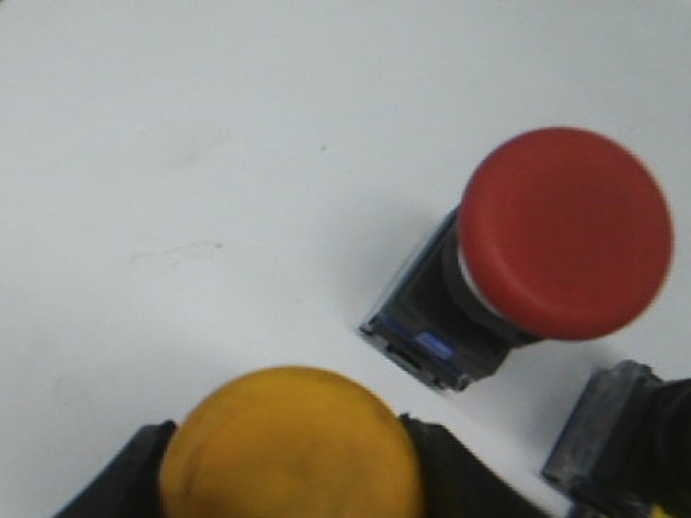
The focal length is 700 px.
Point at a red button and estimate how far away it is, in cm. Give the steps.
Pixel: (564, 221)
Edges: (459, 234), (671, 234)
Span in pixels = 671 − 459 = 212 px
Physical span ≈ 3.8 cm
Depth = focal length × physical span / span in pixels = 700 × 3.8 / 212 = 12.5 cm
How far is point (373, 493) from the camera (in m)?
0.10
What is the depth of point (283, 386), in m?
0.11
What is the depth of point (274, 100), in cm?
20.2
